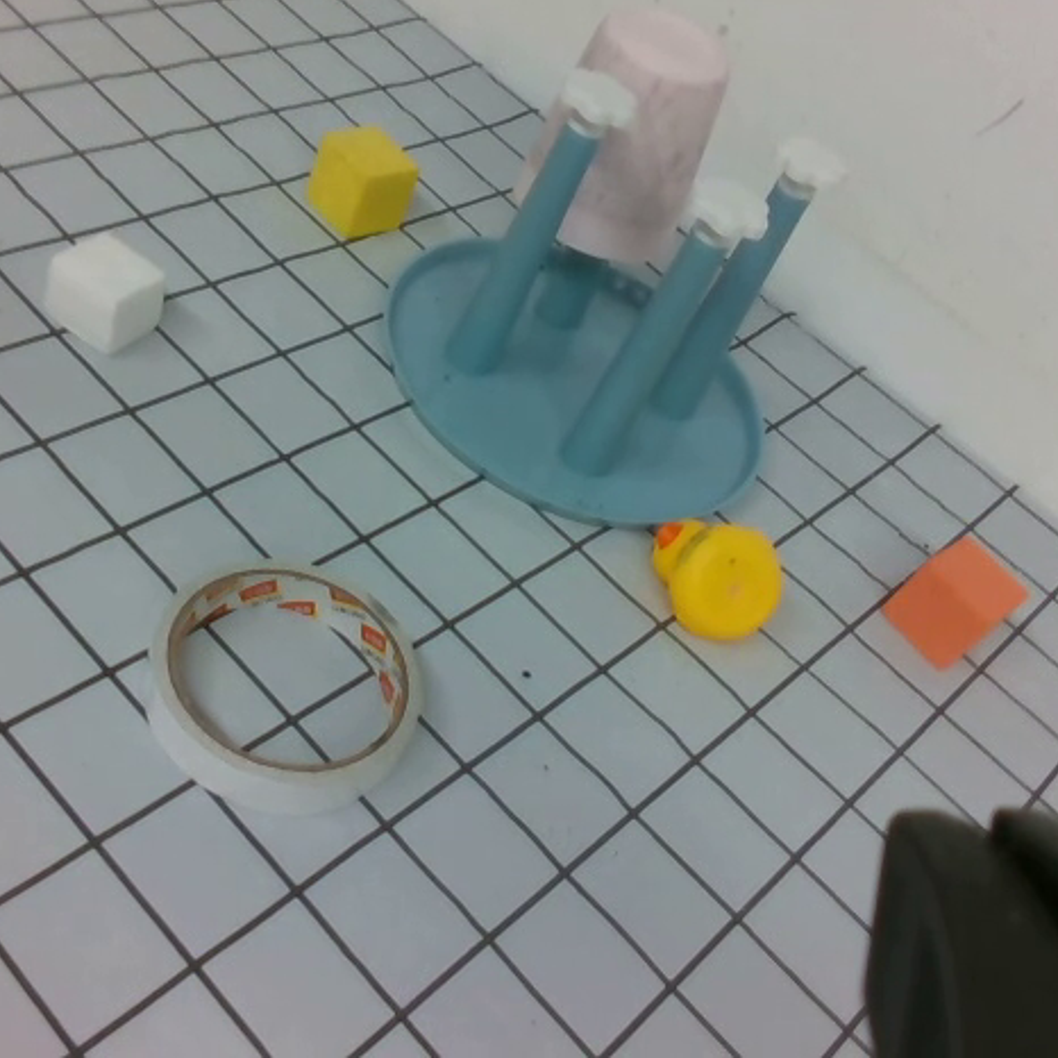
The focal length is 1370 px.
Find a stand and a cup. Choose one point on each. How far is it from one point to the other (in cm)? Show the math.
Stand: pixel (584, 412), depth ~ 58.6 cm
Cup: pixel (645, 135), depth ~ 55.3 cm
Offset in the image plane ~ 11.0 cm
Depth offset = 58.6 - 55.3 = 3.3 cm
Straight-line distance = sqrt(offset in the image plane**2 + depth offset**2) = sqrt(11.0**2 + 3.3**2) = 11.5 cm
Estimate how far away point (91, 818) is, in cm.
41.8
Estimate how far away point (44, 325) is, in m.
0.560
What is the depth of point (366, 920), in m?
0.424
